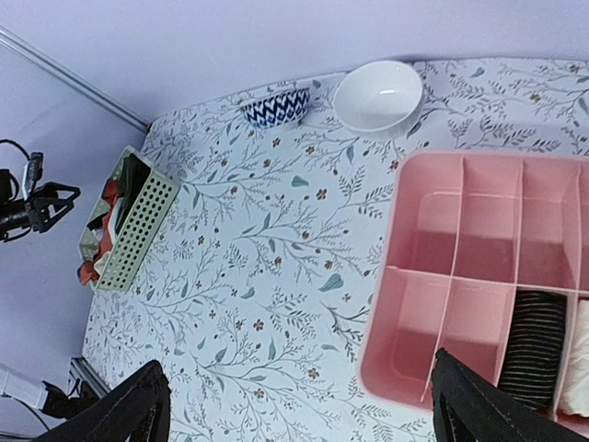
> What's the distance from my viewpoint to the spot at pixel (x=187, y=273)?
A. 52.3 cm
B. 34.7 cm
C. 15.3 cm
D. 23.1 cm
A.
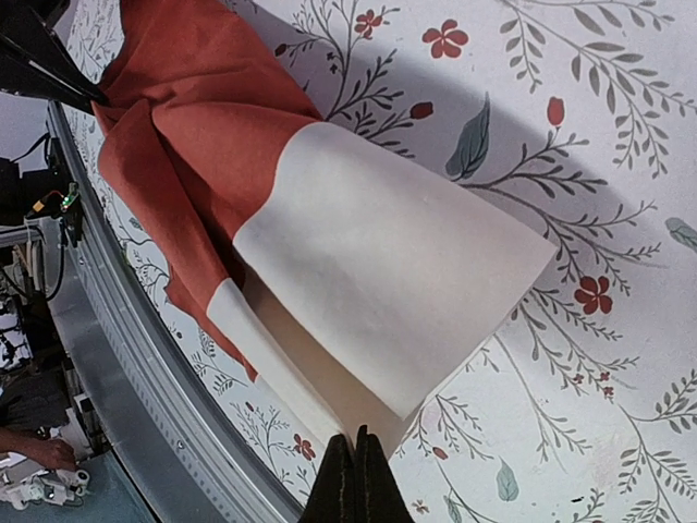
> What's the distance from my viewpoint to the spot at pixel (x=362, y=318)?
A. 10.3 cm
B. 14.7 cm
A.
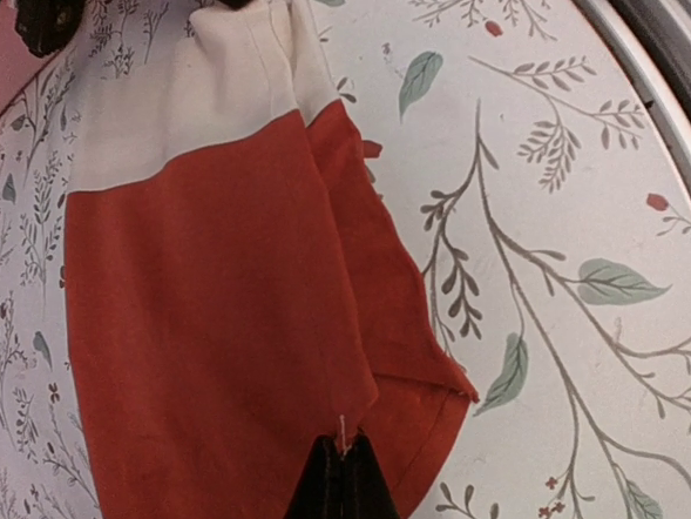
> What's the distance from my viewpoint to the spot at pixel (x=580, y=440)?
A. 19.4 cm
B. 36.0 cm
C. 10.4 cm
C.
